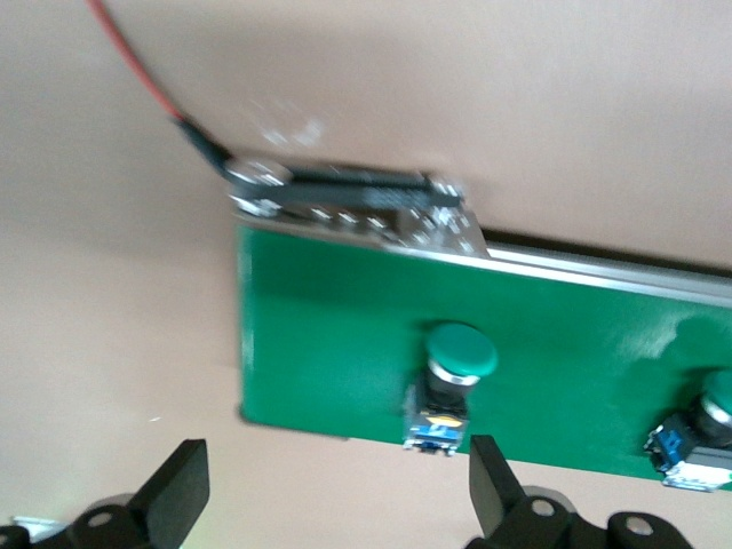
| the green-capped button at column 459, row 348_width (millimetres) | 39 |
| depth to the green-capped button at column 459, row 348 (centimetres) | 25 |
